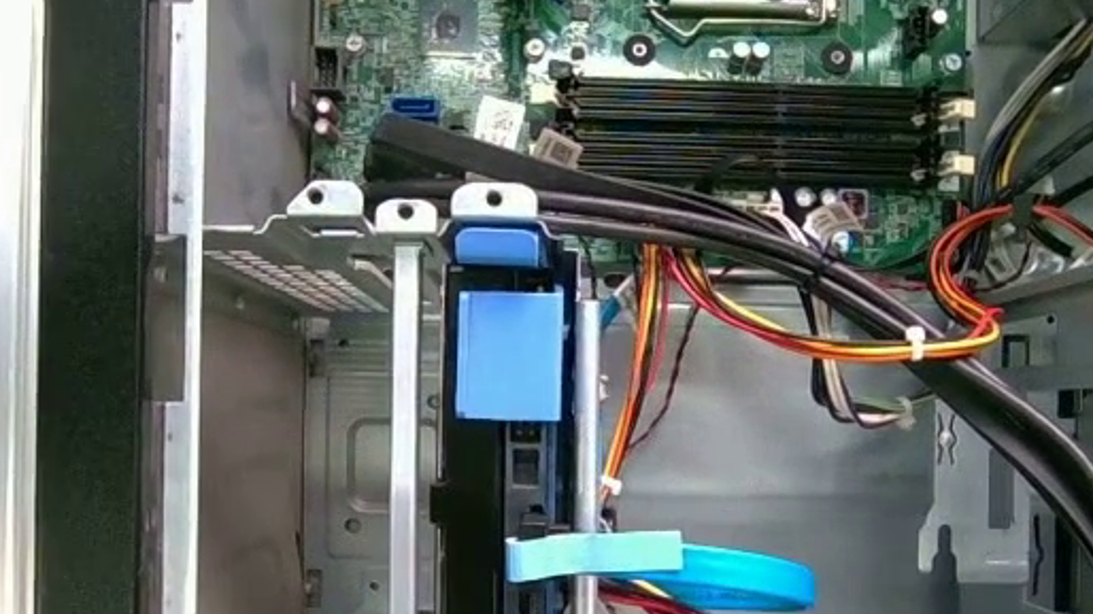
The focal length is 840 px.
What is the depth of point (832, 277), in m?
0.250
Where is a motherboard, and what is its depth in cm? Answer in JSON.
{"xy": [762, 49], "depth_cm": 30.8}
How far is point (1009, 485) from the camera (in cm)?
27.2
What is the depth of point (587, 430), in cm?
18.2
